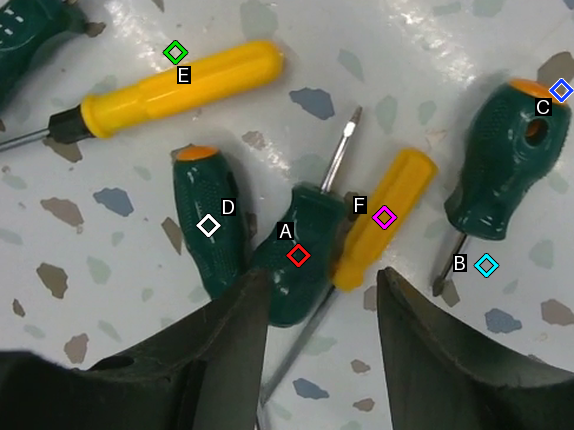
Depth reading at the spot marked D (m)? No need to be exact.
0.19 meters

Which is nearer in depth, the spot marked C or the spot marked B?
the spot marked C

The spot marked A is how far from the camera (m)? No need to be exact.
0.19 meters

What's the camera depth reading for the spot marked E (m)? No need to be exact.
0.20 meters

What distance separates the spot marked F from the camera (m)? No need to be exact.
0.19 meters

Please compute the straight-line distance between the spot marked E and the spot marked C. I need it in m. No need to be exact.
0.16 meters

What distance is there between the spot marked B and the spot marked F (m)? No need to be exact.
0.06 meters

